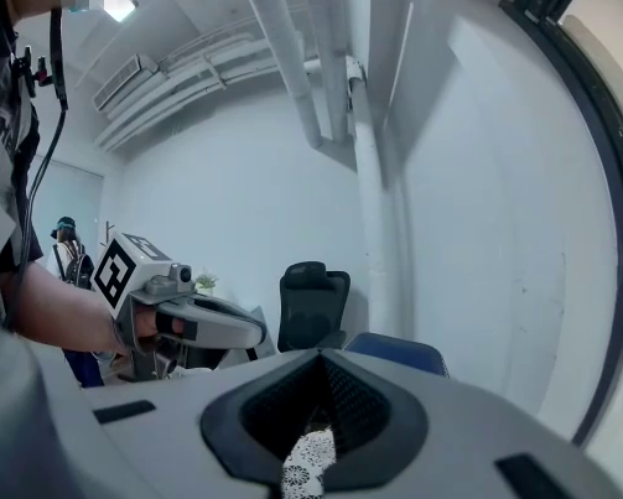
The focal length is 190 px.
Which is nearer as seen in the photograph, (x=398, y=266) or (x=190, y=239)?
(x=398, y=266)

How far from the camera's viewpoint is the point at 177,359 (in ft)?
0.56

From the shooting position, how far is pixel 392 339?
499mm

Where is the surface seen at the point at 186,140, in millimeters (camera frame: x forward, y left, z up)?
(1727, 1388, 1223)

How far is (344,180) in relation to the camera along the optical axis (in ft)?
4.49

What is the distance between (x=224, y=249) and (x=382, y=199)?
131.4 cm

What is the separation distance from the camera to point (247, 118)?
1.58 metres

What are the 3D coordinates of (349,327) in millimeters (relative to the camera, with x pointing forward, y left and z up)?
(1308, -285, -582)

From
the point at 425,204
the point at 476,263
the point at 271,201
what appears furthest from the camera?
the point at 271,201

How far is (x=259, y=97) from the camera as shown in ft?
5.15

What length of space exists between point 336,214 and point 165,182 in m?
1.91

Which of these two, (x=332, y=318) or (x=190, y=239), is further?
(x=190, y=239)

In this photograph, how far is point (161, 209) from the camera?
1737 millimetres

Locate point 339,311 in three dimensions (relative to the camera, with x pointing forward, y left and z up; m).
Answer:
(1.085, -0.172, -0.375)

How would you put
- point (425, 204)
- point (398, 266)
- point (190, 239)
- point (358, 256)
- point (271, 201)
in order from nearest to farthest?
1. point (425, 204)
2. point (398, 266)
3. point (358, 256)
4. point (271, 201)
5. point (190, 239)

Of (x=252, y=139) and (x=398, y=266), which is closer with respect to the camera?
(x=398, y=266)

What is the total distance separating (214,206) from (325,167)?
1.02 metres

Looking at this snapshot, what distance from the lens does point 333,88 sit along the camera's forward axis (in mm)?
833

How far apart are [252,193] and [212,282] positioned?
782mm

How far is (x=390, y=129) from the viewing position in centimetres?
99.4

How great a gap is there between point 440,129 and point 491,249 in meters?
0.42

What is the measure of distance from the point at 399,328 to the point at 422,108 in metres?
1.02

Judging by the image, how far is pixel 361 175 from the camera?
82.6cm
